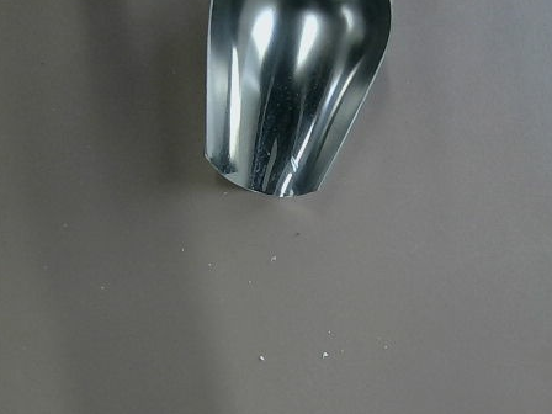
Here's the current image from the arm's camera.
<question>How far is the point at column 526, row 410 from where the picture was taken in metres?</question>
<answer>0.35 meters</answer>
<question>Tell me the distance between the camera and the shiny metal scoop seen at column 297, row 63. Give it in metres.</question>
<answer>0.32 meters</answer>
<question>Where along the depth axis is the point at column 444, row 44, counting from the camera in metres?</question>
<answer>0.34 meters</answer>
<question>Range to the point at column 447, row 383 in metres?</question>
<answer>0.35 meters</answer>
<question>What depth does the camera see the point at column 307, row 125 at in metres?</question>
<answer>0.32 meters</answer>
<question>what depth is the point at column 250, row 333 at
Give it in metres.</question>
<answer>0.35 meters</answer>
